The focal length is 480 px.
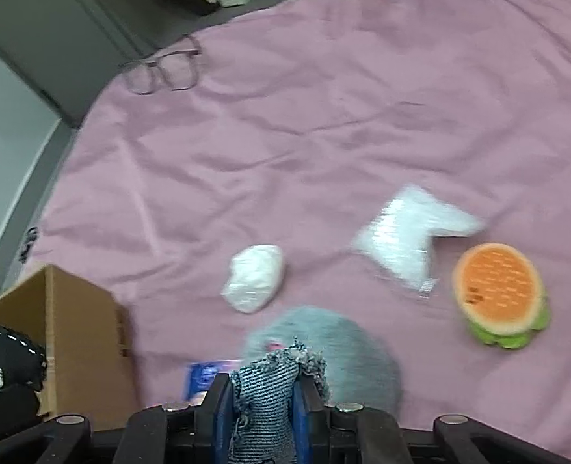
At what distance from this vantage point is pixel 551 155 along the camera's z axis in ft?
1.03

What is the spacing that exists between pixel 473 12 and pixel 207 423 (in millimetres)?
456

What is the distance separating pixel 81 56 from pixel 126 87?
0.92m

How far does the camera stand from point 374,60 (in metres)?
0.45

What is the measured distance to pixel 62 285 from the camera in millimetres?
355

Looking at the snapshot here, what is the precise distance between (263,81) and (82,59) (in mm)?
1140

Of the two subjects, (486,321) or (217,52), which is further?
(217,52)

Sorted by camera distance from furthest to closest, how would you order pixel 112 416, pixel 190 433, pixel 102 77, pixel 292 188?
pixel 102 77 → pixel 292 188 → pixel 112 416 → pixel 190 433

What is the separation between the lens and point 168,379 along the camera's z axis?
0.37 meters

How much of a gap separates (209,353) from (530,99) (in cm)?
32.6

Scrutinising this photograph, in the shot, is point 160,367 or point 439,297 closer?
point 439,297

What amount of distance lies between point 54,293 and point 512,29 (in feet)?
1.48

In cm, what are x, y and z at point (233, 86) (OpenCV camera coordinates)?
(-5.6, -16.3, 52.5)

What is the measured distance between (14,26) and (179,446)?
161.6 centimetres

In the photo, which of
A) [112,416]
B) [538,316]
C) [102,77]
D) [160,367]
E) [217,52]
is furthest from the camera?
[102,77]

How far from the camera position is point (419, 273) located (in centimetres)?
29.4

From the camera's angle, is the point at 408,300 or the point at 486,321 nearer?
the point at 486,321

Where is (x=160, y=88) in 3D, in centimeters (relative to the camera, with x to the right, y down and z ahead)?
(-15.6, -18.3, 58.3)

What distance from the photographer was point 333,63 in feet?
1.55

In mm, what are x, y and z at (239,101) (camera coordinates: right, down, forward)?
(-47, -139, 502)

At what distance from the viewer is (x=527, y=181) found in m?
0.31

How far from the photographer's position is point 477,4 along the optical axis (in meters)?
0.42

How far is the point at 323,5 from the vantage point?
52.0 cm
